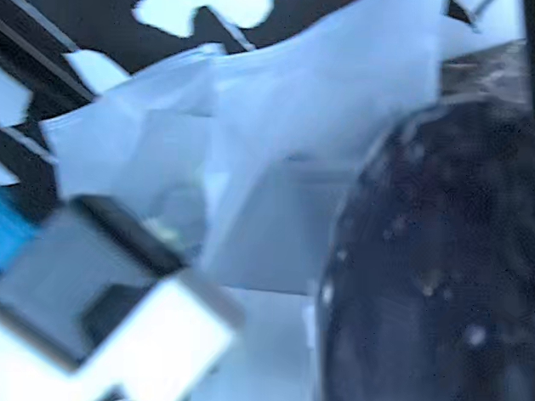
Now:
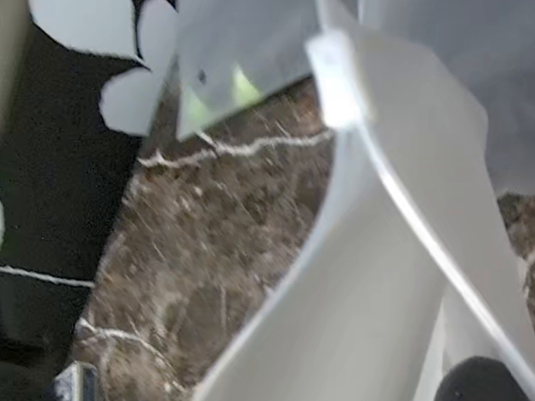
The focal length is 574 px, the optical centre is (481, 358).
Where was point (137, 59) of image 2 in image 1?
hidden
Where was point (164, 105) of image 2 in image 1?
hidden
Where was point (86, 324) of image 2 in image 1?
out of view
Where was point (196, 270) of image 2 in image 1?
out of view
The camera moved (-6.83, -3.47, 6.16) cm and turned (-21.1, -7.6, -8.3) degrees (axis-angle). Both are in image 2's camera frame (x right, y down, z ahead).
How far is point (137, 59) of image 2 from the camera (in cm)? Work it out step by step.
Same point in image 1: hidden, so can't triangulate
Depth by eye ≈ 58.7 cm
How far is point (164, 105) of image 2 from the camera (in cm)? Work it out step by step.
Same point in image 1: hidden, so can't triangulate
Depth by eye ≈ 55.4 cm
